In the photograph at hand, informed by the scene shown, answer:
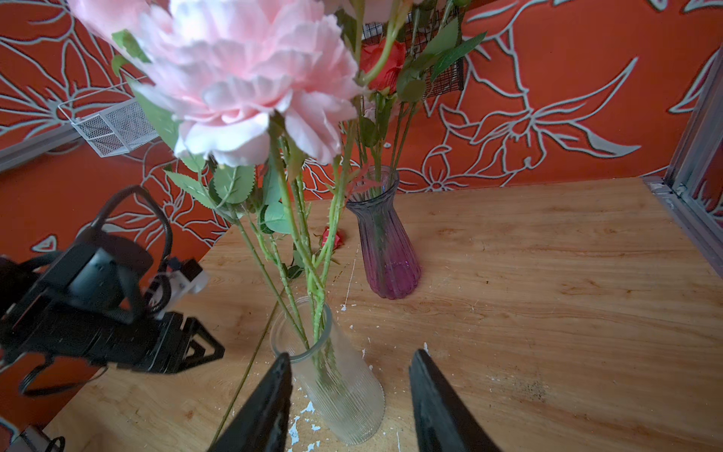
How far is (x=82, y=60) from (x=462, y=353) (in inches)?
40.41

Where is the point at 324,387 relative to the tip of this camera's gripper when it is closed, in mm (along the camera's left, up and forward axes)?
(29, -117, 173)

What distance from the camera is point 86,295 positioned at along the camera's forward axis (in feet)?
0.859

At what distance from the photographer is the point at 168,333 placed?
1.068 ft

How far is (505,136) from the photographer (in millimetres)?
576

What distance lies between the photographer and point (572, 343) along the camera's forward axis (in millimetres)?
343

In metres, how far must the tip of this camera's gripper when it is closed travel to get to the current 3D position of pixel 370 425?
0.312

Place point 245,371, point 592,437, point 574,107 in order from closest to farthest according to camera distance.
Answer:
point 592,437 → point 245,371 → point 574,107

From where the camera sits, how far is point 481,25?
475 mm

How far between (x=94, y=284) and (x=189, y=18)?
1.023ft

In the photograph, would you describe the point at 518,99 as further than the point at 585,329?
Yes

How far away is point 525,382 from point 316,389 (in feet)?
0.891

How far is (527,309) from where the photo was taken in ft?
1.290

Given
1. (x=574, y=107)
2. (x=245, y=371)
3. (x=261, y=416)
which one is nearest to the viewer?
(x=261, y=416)

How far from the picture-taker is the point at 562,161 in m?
0.566

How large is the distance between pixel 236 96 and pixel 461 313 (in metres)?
0.446

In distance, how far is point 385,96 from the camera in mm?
315

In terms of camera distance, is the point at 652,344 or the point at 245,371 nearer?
the point at 652,344

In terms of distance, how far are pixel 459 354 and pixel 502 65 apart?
1.675 ft

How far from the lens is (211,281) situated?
2.325 feet

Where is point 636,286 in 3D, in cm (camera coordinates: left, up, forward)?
(-41.5, -9.4, 36.9)

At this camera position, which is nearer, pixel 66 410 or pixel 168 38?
pixel 168 38

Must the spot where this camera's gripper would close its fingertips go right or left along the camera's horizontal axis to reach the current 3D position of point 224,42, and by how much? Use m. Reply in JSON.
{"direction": "left", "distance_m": 0.039}

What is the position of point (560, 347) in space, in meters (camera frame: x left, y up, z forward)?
(-0.283, -0.164, 0.344)

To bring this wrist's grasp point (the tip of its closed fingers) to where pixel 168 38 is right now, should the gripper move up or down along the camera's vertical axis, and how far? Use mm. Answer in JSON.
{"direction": "up", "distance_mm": 103}

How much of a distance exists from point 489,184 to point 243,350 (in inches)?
26.60

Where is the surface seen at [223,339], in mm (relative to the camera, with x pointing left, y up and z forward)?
(277, -244, 541)
